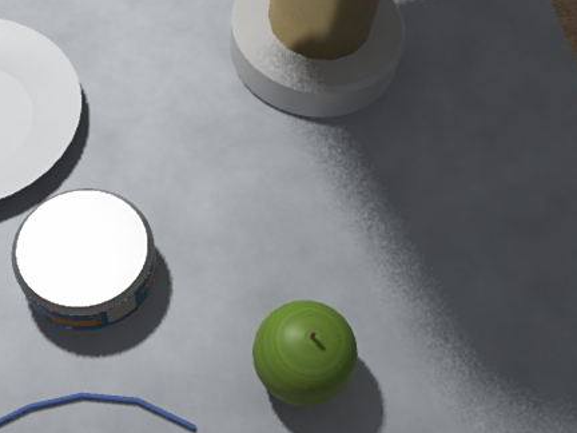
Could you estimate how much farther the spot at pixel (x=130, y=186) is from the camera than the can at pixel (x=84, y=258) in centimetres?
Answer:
6.7 cm
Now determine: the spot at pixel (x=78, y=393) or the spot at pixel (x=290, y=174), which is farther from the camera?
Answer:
the spot at pixel (x=290, y=174)
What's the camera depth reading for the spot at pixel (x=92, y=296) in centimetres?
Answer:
41.6 cm
